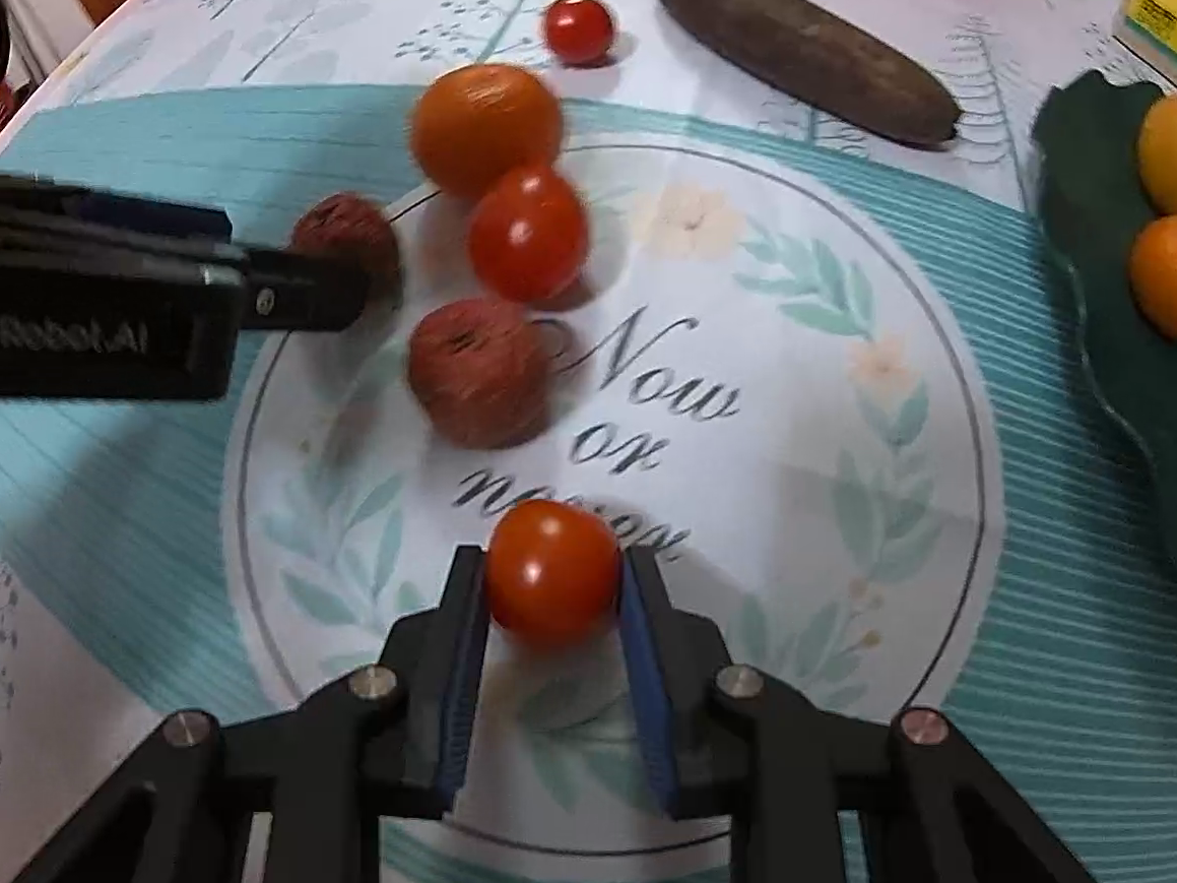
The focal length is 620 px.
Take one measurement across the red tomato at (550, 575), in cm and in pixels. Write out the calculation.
Real size ≈ 2.7 cm
Edges: (539, 646), (563, 504)
Apparent size = √((563 - 539)² + (646 - 504)²) = 144 px
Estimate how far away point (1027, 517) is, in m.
0.12
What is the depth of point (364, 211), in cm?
15.4
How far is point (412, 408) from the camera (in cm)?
15.1
